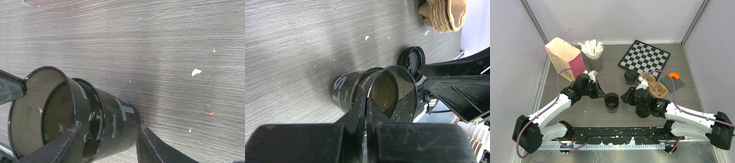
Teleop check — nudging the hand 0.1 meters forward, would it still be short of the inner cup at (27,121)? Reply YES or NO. NO.
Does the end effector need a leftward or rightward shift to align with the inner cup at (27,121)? That's left.
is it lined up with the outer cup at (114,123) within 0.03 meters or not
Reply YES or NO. NO.
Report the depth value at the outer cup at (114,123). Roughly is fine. Approximately 0.21 meters.
